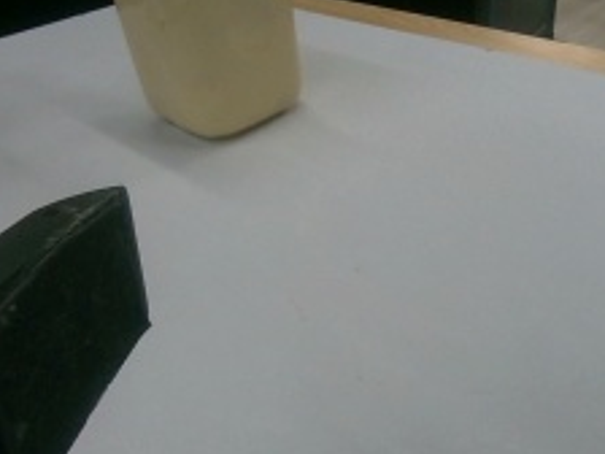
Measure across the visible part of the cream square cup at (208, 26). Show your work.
Actual size ~ 10.2 cm
Edge pixels: (127, 46), (293, 6)
Size in the image = sqrt((293 - 127)**2 + (46 - 6)**2) = 171 px
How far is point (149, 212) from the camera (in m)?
0.31
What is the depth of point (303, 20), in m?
0.55
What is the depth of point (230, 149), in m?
0.36
